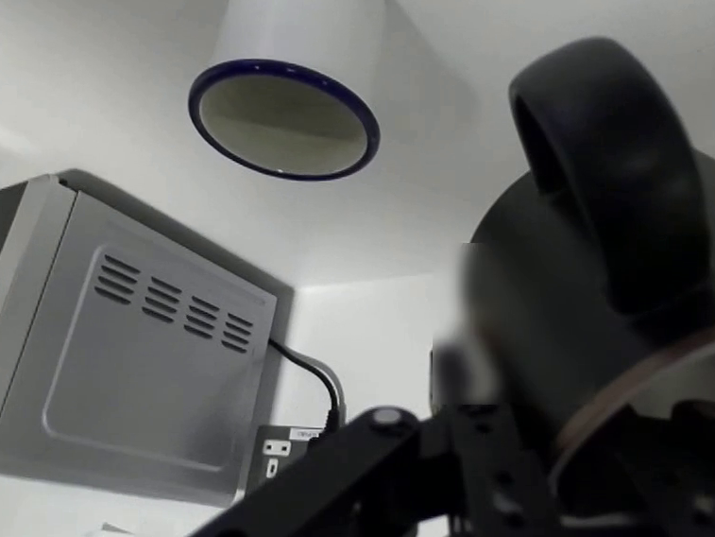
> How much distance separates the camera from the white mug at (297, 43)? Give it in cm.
I'd estimate 28.7cm.
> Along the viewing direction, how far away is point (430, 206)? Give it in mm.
About 517mm from the camera.
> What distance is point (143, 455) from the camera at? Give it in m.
I'd estimate 0.545m.
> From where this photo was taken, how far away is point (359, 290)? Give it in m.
Roughly 0.660m.
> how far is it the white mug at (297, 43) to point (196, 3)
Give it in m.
About 0.113m, straight-line.
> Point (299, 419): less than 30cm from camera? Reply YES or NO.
NO
